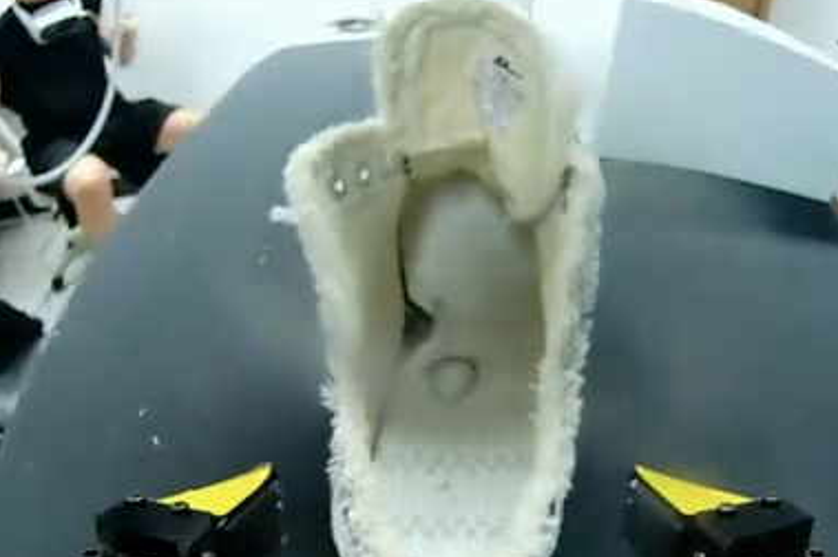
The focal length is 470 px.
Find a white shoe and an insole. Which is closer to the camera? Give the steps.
White shoe: pixel (454, 343), depth ≈ 20.4 cm
Insole: pixel (454, 443), depth ≈ 17.0 cm
Comparison: 17.0 < 20.4
Closer: insole
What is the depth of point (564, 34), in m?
0.42
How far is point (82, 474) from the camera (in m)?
0.15
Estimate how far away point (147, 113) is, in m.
1.00
